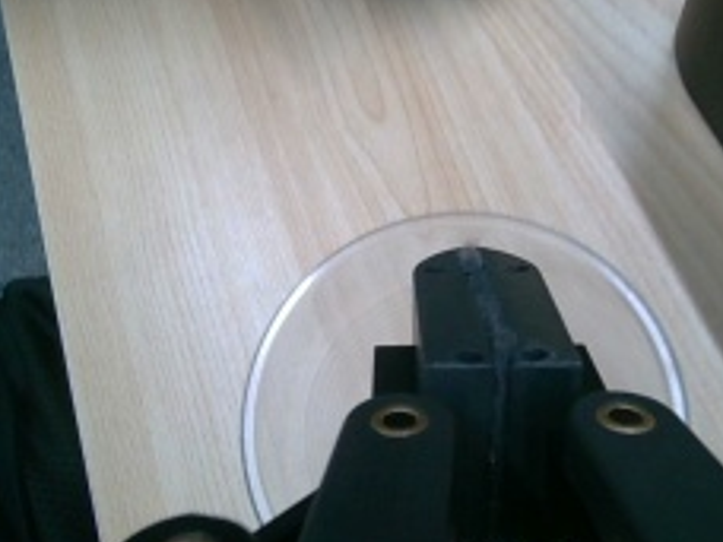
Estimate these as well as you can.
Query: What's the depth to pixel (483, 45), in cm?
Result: 24.2 centimetres
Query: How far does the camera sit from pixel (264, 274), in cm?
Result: 22.8 centimetres
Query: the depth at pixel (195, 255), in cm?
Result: 23.5 centimetres
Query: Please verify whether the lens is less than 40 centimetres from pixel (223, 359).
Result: Yes
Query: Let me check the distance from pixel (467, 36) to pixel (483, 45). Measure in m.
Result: 0.007 metres
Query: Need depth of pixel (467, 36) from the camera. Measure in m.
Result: 0.245 metres
